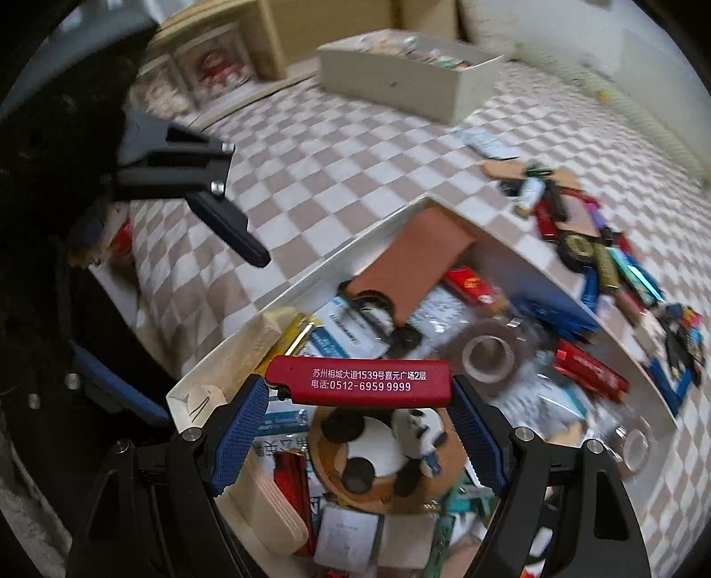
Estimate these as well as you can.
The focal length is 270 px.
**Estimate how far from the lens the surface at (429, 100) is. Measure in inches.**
It's roughly 14.0 in from the lens.

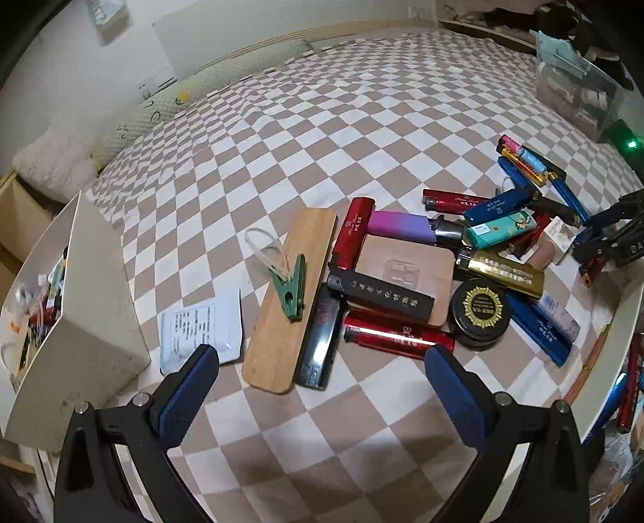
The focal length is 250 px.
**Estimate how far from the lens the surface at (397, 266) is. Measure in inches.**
It's roughly 7.0 in from the lens.

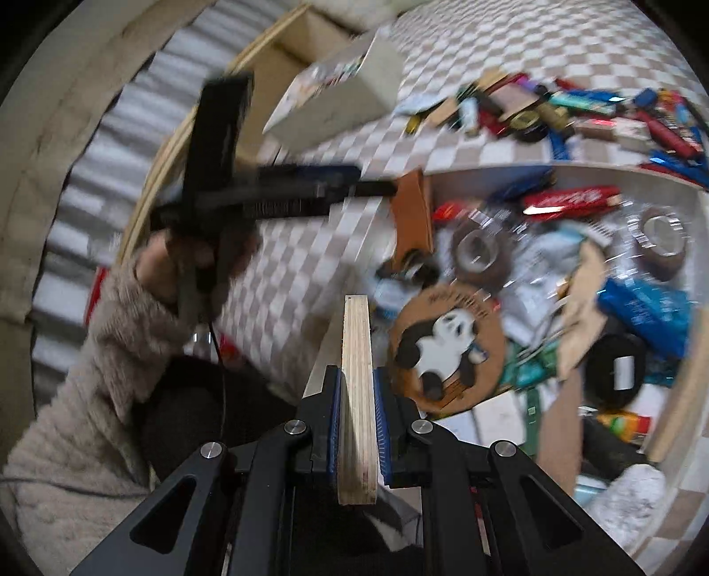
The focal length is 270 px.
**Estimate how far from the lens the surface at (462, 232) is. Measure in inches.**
It's roughly 7.5 in from the lens.

